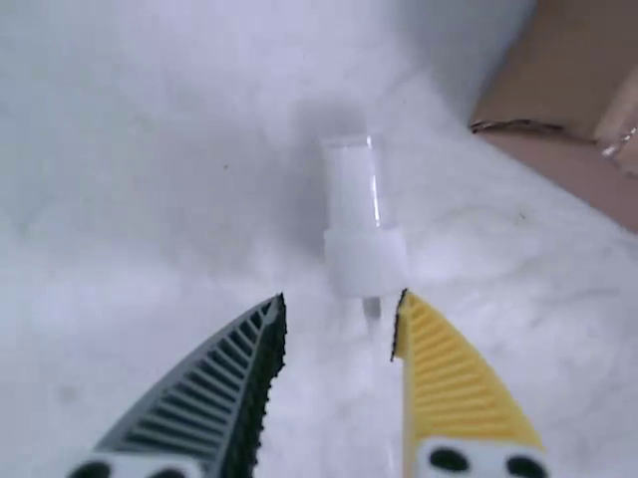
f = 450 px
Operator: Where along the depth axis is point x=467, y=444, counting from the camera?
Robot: 7.9 cm
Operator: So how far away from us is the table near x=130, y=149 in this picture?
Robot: 13.1 cm
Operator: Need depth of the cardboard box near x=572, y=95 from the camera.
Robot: 9.4 cm
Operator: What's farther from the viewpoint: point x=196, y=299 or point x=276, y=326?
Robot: point x=196, y=299
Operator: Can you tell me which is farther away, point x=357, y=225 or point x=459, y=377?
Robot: point x=357, y=225
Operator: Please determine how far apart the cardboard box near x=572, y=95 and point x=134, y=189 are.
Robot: 11.5 cm
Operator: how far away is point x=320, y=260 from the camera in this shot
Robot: 14.5 cm
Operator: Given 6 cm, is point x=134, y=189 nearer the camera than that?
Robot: no
